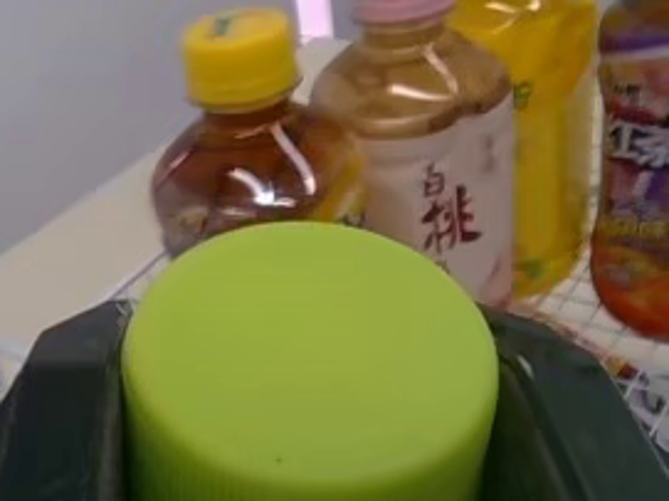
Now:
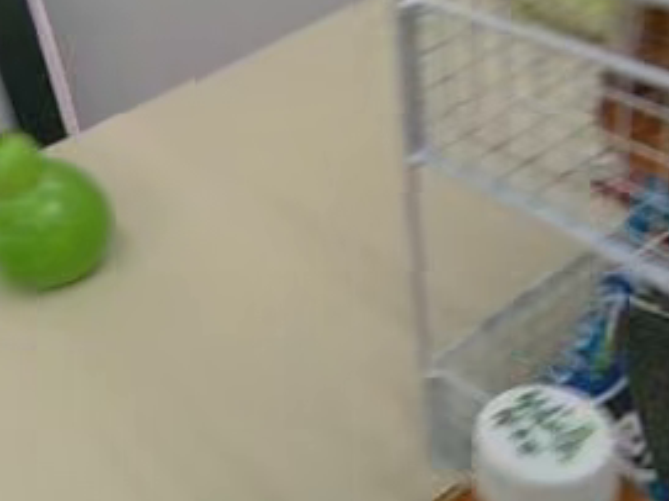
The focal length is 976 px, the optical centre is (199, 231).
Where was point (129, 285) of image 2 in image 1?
out of view
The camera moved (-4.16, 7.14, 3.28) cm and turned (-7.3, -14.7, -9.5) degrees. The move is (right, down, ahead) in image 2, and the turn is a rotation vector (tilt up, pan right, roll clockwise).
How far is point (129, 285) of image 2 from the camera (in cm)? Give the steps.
Match in image 1: out of view, so can't triangulate
Depth ~ 52.5 cm
